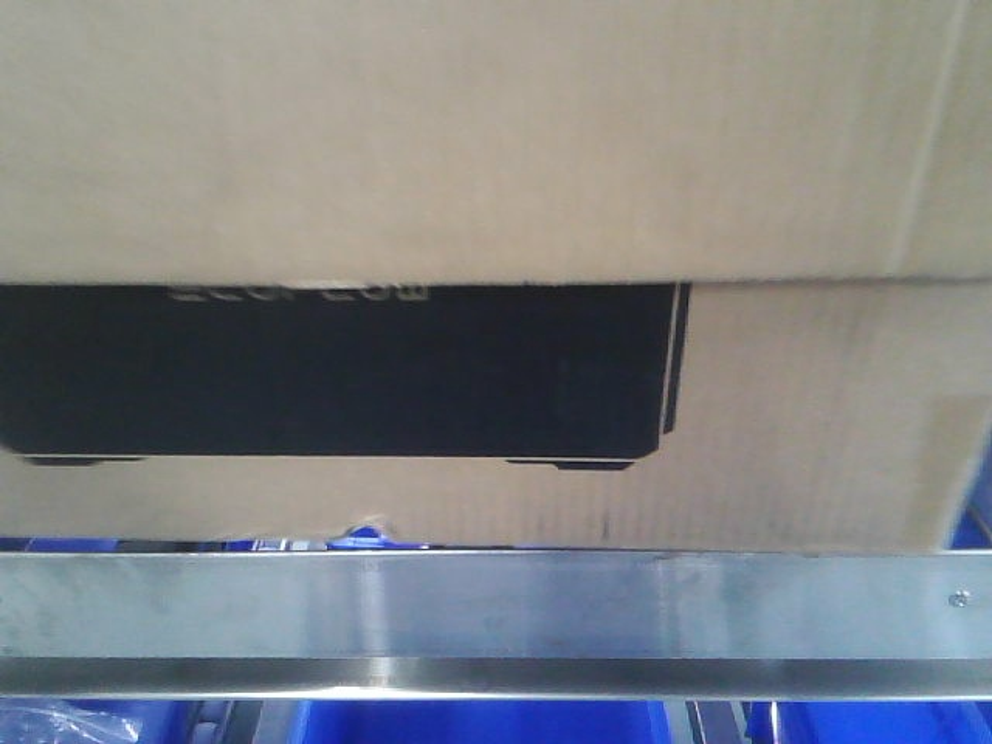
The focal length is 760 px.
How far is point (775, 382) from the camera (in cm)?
25.4
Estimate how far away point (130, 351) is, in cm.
25.5
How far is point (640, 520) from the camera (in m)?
0.284
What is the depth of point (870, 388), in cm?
25.3
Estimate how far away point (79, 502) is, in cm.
29.1
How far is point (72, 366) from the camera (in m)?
0.259
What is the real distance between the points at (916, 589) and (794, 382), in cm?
13.4
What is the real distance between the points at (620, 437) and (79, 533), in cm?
21.3
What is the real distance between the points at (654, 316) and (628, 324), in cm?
0.9
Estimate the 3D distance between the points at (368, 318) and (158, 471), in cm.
10.5
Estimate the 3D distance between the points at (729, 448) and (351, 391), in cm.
13.3
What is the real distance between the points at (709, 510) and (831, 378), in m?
0.065
